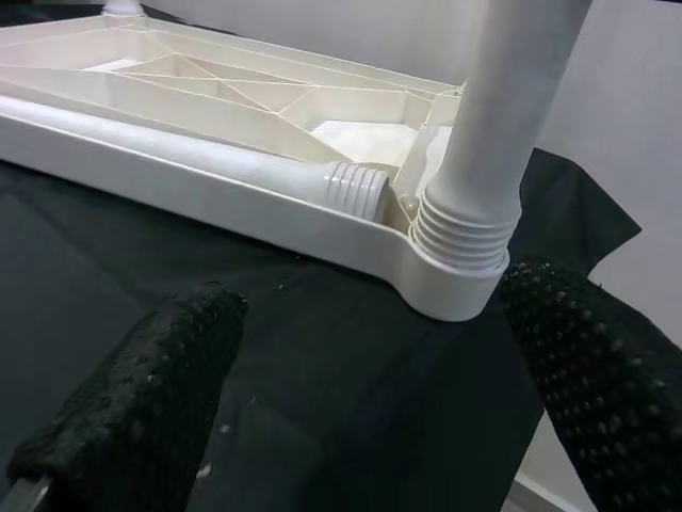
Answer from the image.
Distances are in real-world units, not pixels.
Next, the distance between the spot at (x=215, y=46) and the spot at (x=654, y=40). 446 mm
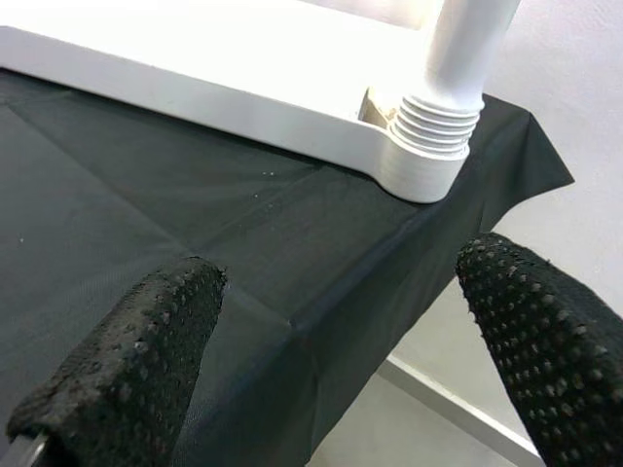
Next, the distance between the spot at (x=91, y=148) and the spot at (x=32, y=207). 66 mm
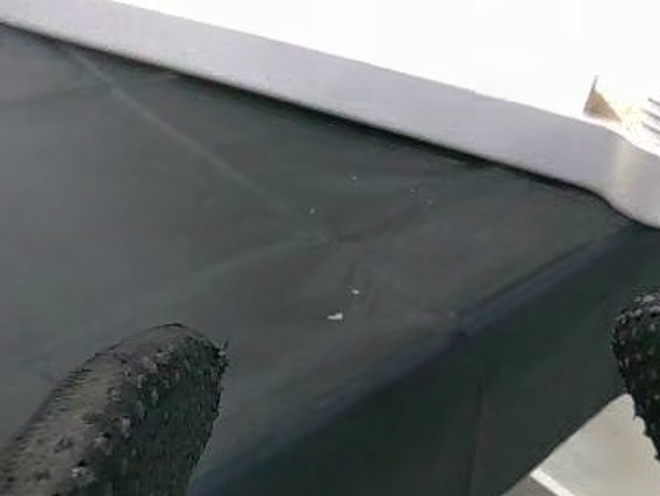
Next, the distance between the spot at (x=235, y=31) and the spot at (x=308, y=338). 248 mm
